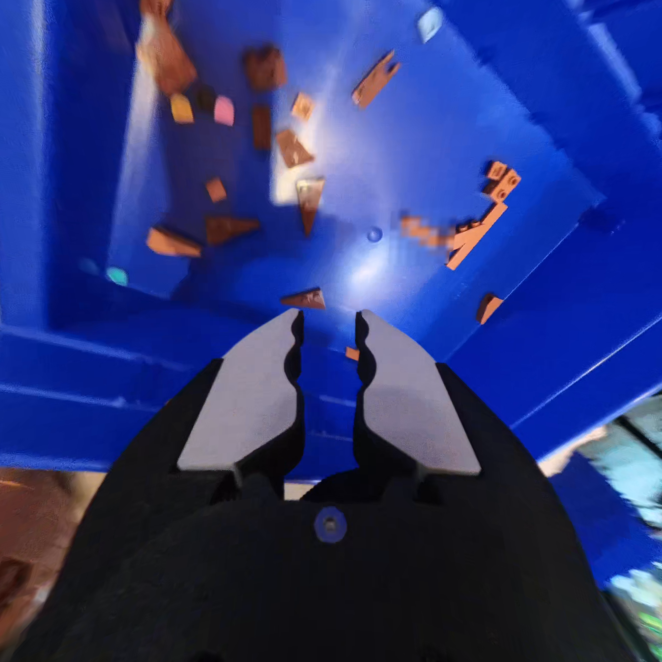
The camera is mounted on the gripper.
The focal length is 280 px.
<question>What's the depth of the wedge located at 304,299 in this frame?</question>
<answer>The distance between the lens and the wedge located at 304,299 is 18.5 centimetres.</answer>
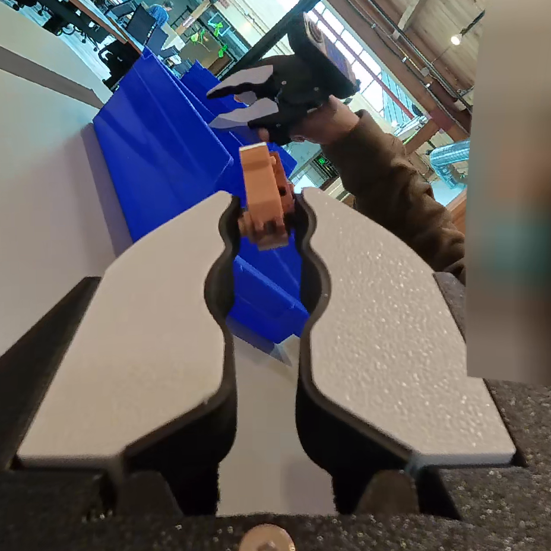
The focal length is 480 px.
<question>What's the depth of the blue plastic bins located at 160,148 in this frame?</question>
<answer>The distance between the lens and the blue plastic bins located at 160,148 is 39.1 centimetres.</answer>
